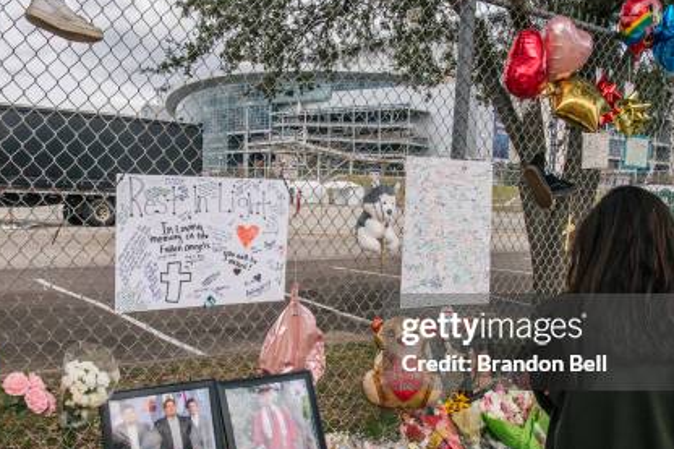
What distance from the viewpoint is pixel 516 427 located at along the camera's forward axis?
10.9 ft

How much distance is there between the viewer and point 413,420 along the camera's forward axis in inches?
124

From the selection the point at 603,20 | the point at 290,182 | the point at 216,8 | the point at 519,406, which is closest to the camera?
the point at 290,182

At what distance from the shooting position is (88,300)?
318 inches

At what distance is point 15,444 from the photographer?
376cm

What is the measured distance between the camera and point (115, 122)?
3133mm

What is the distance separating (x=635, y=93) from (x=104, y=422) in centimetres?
336

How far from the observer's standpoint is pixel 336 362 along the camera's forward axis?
5.70 meters

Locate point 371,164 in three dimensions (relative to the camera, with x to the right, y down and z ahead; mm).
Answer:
(160, -278, 3260)

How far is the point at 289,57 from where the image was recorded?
15.7ft

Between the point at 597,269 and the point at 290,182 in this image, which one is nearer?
the point at 597,269

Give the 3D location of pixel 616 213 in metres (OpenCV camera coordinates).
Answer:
(0.69, -0.03, 1.76)

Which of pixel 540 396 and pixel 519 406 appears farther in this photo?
pixel 519 406

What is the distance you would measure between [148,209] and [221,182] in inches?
11.7

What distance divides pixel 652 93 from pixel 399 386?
306 cm

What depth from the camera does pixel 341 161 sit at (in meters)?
3.16

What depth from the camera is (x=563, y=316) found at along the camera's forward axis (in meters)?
1.82

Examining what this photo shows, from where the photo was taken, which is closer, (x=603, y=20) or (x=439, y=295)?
(x=439, y=295)

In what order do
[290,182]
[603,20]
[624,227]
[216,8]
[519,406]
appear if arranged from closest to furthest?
[624,227], [290,182], [519,406], [216,8], [603,20]

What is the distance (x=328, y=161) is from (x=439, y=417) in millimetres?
1251

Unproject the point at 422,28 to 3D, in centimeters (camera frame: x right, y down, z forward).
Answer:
(49, -115, 413)

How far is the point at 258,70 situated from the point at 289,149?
1644 mm

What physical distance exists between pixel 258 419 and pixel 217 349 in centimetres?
357
